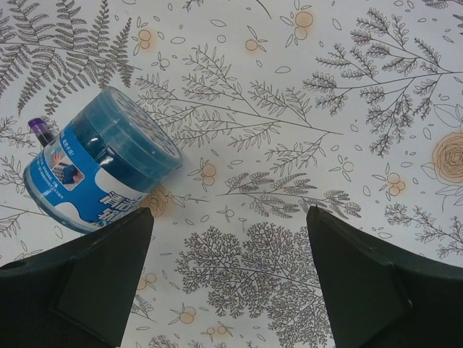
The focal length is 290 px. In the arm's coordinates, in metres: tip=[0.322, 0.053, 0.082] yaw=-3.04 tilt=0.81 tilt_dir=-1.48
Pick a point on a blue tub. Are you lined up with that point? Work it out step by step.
Blue tub: at (101, 170)
Where the gripper would land if lowered straight down: (230, 196)
Offset right in the image ≈ -0.068 m
Offset up in the image ≈ 0.023 m
Image right, in the arm's axes = (cos(yaw), sin(yaw)) = (cos(-3.04), sin(-3.04)) = (-0.995, -0.101)
Image up, in the arm's axes = (-sin(yaw), cos(yaw)) = (0.101, -0.995)
Move = offset right × image right + offset up × image up = -0.068 × (-0.995, -0.101) + 0.023 × (0.101, -0.995) = (0.070, -0.016) m
Goal = tip + move = (0.322, 0.053) + (0.070, -0.016) = (0.392, 0.037) m
Length of the move = √(0.070² + (-0.016)²) = 0.072 m
Lined up (within 0.02 m)? 0.072 ≥ 0.02, so no
